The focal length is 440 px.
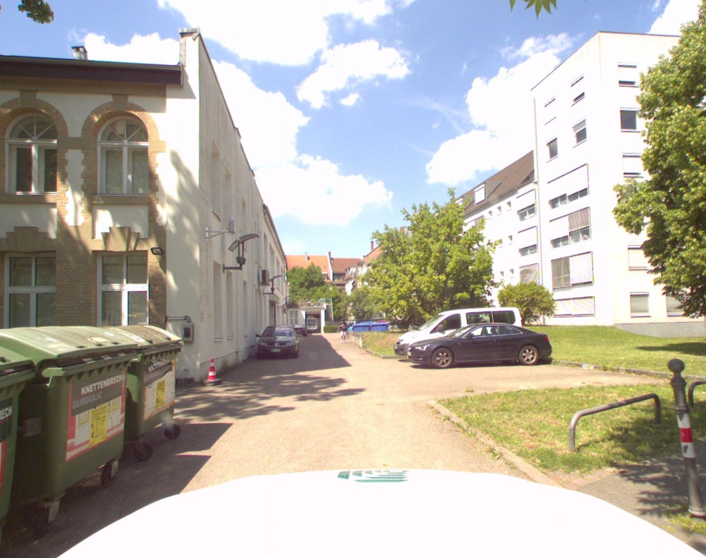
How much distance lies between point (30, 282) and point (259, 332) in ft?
41.5

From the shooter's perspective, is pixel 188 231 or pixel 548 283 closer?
pixel 188 231

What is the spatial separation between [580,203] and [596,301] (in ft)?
23.4

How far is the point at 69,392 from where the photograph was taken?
10.8 feet

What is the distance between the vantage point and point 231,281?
51.7 feet

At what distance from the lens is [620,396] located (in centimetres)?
686

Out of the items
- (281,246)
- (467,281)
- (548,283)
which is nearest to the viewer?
(467,281)

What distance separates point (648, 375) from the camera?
968 cm

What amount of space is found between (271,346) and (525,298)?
62.9 feet

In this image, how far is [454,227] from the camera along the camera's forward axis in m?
25.3

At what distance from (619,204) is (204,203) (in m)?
14.7

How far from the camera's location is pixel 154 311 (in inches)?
430

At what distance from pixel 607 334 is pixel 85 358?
26.6 metres

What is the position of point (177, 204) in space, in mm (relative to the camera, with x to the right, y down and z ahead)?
(-4291, -1782, 11021)

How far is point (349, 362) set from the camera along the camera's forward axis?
16.9 m

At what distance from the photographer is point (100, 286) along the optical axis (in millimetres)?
11097

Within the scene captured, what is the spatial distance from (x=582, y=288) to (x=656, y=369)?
22.3 meters

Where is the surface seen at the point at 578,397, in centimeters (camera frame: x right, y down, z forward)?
(361, 188, 679)

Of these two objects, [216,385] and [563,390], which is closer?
[563,390]

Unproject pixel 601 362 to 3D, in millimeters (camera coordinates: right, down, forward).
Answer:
(7343, 2441, 12547)

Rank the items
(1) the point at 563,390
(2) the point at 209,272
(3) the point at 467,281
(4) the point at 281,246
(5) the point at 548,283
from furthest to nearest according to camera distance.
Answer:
(4) the point at 281,246 → (5) the point at 548,283 → (3) the point at 467,281 → (2) the point at 209,272 → (1) the point at 563,390

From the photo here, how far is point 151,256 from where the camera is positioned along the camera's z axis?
11024 millimetres

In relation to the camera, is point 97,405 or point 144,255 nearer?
point 97,405
